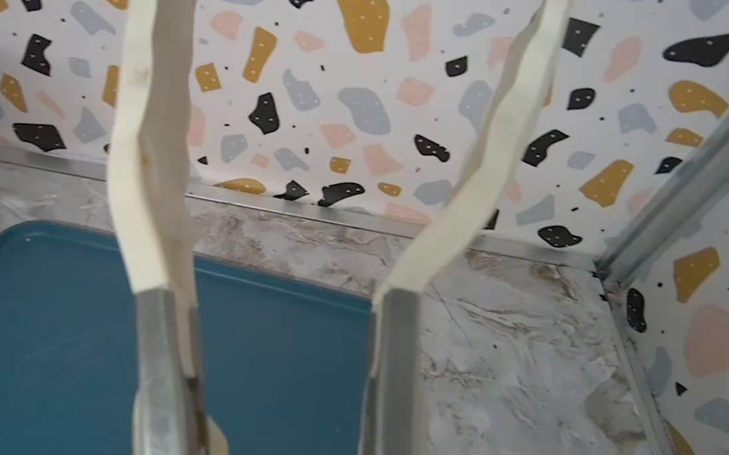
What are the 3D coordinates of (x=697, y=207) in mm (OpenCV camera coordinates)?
(302, -15, 482)

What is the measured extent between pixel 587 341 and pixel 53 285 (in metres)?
0.487

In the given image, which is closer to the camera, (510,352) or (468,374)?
(468,374)

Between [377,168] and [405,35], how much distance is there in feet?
0.428

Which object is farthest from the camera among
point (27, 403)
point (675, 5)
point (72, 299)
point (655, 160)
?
point (655, 160)

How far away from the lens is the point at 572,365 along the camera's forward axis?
43.5 cm

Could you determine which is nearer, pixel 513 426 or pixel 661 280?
pixel 513 426

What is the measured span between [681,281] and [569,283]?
0.096 m

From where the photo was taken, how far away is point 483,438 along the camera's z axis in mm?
366

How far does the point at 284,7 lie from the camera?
38.2cm

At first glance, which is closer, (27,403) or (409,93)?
(27,403)

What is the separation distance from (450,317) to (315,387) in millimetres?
150

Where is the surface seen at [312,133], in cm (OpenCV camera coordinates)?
(-5.7, -8.9, 46.2)

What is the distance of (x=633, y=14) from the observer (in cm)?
39.2

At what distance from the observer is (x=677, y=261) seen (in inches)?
19.88

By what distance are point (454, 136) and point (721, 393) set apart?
307mm

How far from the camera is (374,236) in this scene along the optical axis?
18.99 inches

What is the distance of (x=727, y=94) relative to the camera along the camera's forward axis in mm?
437

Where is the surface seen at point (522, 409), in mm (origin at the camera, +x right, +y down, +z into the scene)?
(125, 142, 391)

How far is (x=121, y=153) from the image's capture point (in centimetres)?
7.3

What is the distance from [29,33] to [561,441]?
1.897ft

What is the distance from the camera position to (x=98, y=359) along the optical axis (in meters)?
0.315

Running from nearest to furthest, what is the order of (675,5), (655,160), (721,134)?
(675,5)
(721,134)
(655,160)
